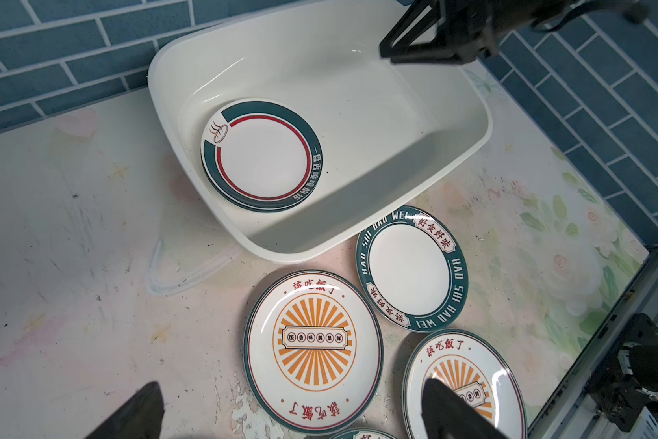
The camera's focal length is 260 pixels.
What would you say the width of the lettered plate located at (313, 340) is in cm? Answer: 17.9
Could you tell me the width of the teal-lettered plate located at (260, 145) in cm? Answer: 17.5
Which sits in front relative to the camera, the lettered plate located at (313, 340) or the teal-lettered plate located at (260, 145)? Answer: lettered plate
